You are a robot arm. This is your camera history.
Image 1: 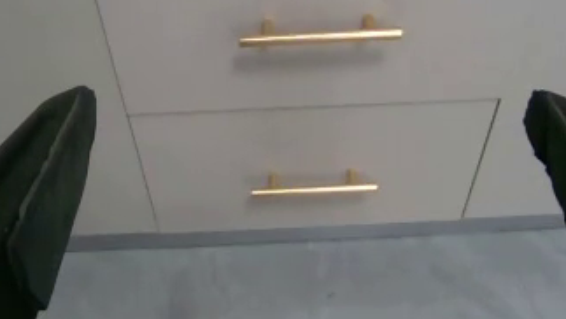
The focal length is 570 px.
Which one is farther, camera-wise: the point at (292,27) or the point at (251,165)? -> The point at (251,165)
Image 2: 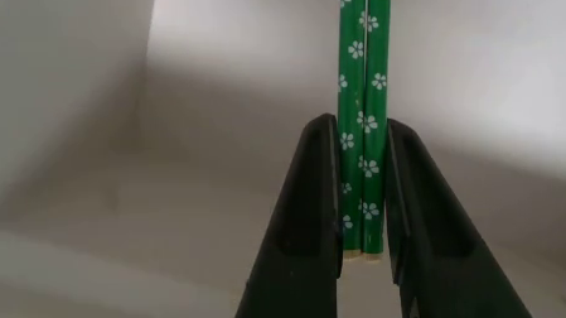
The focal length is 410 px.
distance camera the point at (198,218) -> Around 237 mm
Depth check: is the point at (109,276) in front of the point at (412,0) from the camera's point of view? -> Yes
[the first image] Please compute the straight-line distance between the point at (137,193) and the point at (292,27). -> Around 322 mm
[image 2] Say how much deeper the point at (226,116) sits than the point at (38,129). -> Around 87 mm
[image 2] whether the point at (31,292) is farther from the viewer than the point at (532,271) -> No
